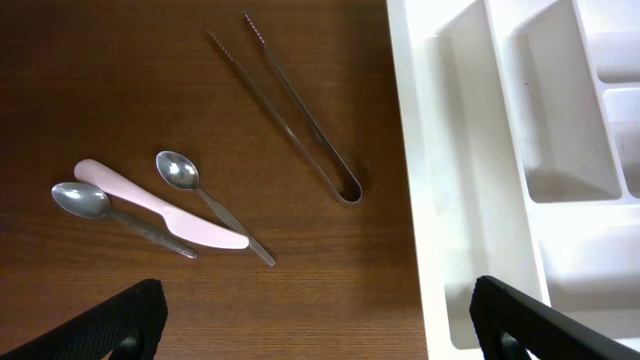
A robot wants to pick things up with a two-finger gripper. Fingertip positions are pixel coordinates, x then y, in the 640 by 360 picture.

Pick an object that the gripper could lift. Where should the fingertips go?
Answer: [[159, 189], [201, 155]]

